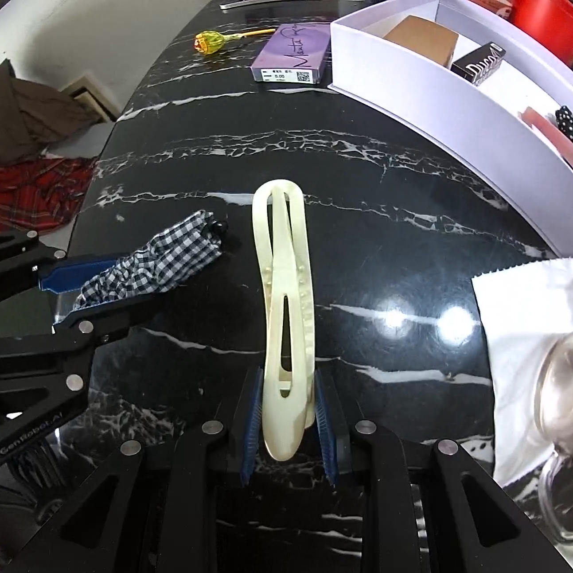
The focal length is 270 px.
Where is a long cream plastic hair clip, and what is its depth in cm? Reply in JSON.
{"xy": [283, 284], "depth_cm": 10.8}
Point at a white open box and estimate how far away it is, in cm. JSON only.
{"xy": [427, 98], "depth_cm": 10.4}
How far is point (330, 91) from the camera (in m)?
0.15
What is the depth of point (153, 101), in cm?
17.0
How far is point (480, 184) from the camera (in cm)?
12.6
